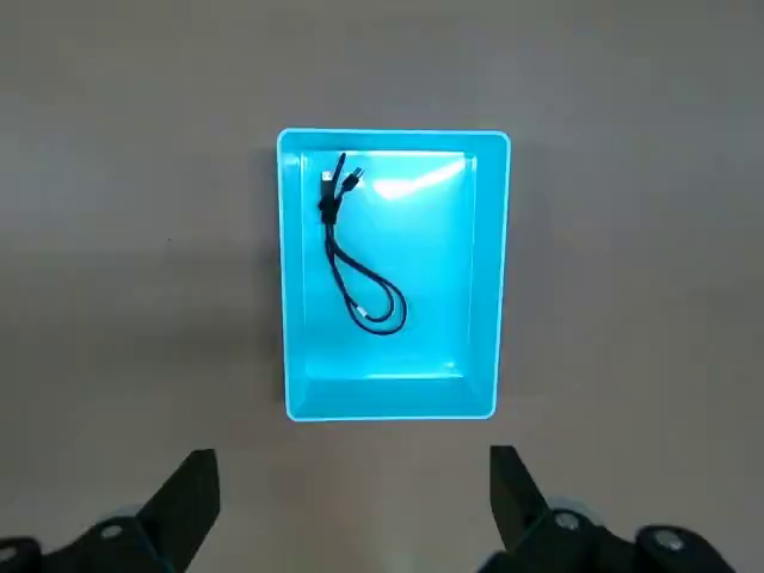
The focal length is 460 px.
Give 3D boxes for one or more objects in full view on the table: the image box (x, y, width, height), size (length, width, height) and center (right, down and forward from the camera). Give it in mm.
1. blue plastic tray: [277, 129, 234, 292], [326, 247, 87], [10, -12, 554] mm

